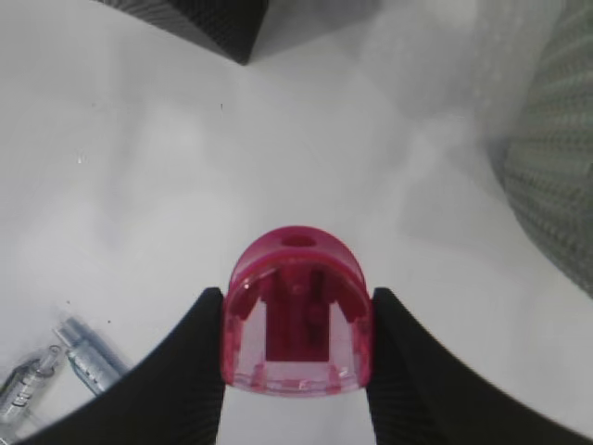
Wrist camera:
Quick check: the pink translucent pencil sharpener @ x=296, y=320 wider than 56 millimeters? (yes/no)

no

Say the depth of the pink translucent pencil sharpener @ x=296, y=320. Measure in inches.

4.2 inches

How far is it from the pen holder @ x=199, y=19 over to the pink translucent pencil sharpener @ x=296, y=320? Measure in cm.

8.2 centimeters

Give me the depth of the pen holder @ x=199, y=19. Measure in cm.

12.2 centimeters

